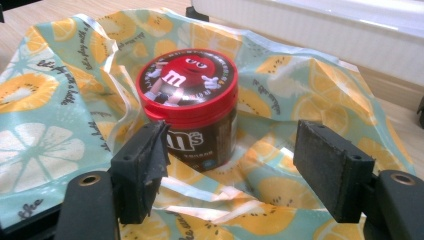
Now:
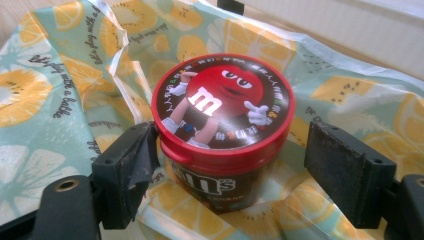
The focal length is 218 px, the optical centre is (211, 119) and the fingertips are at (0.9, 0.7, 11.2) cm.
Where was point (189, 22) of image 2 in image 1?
[162, 28]
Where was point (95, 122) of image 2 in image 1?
[91, 112]
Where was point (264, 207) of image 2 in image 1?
[232, 164]
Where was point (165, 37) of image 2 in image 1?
[143, 45]
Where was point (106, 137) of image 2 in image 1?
[102, 123]
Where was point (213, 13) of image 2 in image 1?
[180, 19]
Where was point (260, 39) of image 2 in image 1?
[216, 35]
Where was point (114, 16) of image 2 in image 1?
[103, 30]
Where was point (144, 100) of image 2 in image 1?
[132, 94]
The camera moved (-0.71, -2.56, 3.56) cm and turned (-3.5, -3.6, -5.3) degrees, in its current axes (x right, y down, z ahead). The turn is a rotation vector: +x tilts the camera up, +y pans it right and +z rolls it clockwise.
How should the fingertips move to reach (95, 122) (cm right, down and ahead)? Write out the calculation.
Match in image 1: (91, 112)
Lens distortion: small
Without the rotation = (91, 112) rotated by (3.5, 3.6, 5.3) degrees = (109, 89)
Shift in y = 89 - 122 = -33 px
Pixels from centre = 89 - 119 = -30 px
Depth = (focal length * move down - pixels from centre * move ahead) / shift = (218 * (-2.56) - (-30) * 3.56) / (-33) = (-558.08 - (-106.8)) / (-33) = -451.28 / (-33) = 13.7 cm
Right of the camera = (x - centre x) * depth / focal length = (95 - 211) * 13.7 / 218 = -7.3 cm
Down from the camera = (y - centre y) * depth / focal length = (122 - 119) * 13.7 / 218 = 0.2 cm
Offset = (right, down, depth) - fingertips = (-7.3, 0.2, 13.7) - (0.9, 0.7, 11.2) = (-8.2, -0.5, 2.5) cm
Between the fingers? no
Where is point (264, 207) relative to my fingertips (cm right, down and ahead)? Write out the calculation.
Match in image 1: (232, 164)
Lens distortion: small
Without the rotation = (232, 164) rotated by (3.5, 3.6, 5.3) degrees = (242, 153)
Shift in y = 153 - 207 = -54 px
Pixels from centre = 153 - 119 = 34 px
Depth = (focal length * move down - pixels from centre * move ahead) / shift = (218 * (-2.56) - 34 * 3.56) / (-54) = (-558.08 - 121.04) / (-54) = -679.12 / (-54) = 12.6 cm
Right of the camera = (x - centre x) * depth / focal length = (264 - 211) * 12.6 / 218 = 3.1 cm
Down from the camera = (y - centre y) * depth / focal length = (207 - 119) * 12.6 / 218 = 5.1 cm
Offset = (right, down, depth) - fingertips = (3.1, 5.1, 12.6) - (0.9, 0.7, 11.2) = (2.2, 4.4, 1.4) cm
Between the fingers? no
